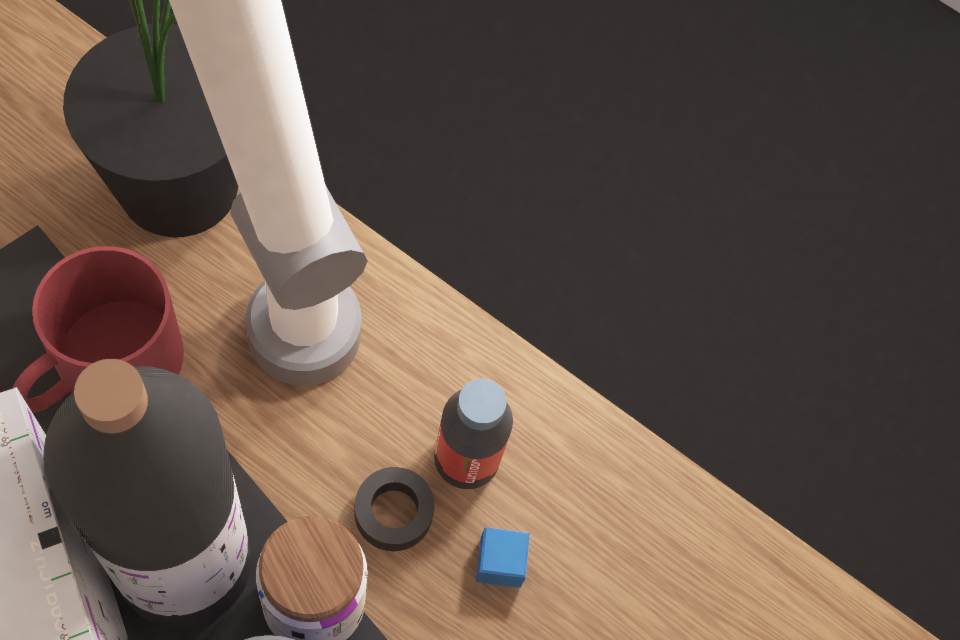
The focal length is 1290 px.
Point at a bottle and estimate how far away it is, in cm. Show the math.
Pixel: (473, 434)
Opposite edges: (440, 425), (507, 442)
Span in the image = √((507 − 440)² + (442 − 425)²) = 69 px
Actual span ≈ 4.4 cm
Distance from the camera = focal length × actual span / span in the image = 1290 × 4.4 / 69 = 82.3 cm
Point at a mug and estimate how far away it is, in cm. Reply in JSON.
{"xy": [101, 319], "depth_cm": 92.1}
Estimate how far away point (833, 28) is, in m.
2.170
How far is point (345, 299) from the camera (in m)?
0.914
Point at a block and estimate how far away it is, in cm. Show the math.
Pixel: (502, 557)
Opposite edges: (500, 584), (506, 530)
Span in the image = √((506 − 500)² + (584 − 530)²) = 54 px
Actual span ≈ 3.6 cm
Distance from the camera = focal length × actual span / span in the image = 1290 × 3.6 / 54 = 86.0 cm
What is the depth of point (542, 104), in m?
2.049
